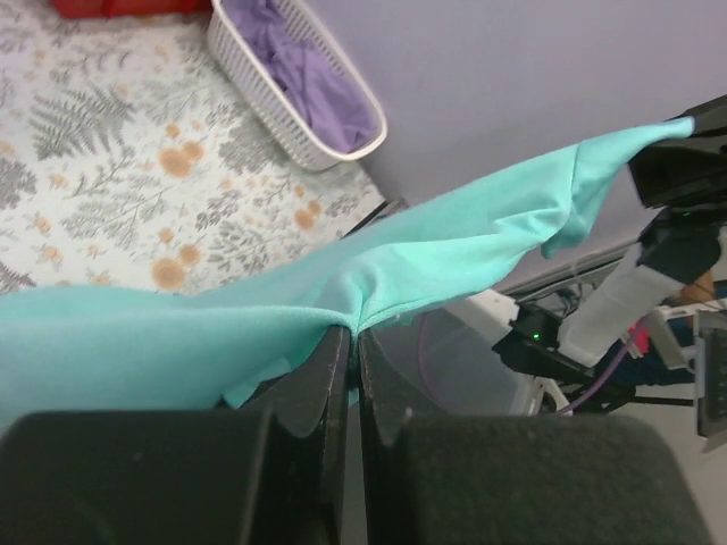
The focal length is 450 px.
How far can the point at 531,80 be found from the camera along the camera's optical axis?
0.731 metres

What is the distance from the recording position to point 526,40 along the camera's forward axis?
2.318ft

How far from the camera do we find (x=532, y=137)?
0.776 meters

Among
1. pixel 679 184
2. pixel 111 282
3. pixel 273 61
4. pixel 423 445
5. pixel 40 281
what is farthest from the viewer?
pixel 273 61

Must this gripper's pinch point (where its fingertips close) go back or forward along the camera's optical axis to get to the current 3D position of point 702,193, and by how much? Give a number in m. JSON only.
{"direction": "forward", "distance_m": 0.221}

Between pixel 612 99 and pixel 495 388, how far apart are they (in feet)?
1.915

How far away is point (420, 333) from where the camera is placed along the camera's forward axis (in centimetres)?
84.2

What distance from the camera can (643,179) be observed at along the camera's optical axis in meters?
0.373

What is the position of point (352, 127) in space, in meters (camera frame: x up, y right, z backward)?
(0.276, -0.003, -0.824)

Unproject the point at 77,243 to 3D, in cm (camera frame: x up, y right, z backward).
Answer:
(3.8, -31.5, -50.2)

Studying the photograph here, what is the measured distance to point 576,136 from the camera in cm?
73.8

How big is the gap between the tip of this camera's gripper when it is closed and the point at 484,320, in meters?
0.541

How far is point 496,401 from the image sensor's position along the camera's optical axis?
928 mm

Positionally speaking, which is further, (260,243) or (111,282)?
(260,243)

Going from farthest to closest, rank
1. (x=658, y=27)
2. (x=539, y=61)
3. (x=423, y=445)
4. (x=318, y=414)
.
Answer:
(x=539, y=61) → (x=658, y=27) → (x=318, y=414) → (x=423, y=445)

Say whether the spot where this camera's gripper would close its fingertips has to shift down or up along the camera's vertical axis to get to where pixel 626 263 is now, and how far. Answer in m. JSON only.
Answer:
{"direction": "up", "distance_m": 0.033}

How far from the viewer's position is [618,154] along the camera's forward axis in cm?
30.1

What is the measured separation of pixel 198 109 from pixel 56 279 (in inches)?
13.73

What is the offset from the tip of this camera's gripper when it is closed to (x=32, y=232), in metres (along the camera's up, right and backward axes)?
(0.066, -0.347, -0.326)

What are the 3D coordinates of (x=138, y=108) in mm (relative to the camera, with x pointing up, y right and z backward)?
(236, -303, -619)

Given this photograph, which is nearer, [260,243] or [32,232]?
[32,232]

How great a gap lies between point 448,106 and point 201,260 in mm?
528

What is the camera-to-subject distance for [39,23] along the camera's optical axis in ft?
1.862

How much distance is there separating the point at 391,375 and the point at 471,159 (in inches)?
32.34

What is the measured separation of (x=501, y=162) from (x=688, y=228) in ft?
1.350

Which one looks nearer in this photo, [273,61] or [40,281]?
[40,281]

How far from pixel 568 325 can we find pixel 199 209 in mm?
541
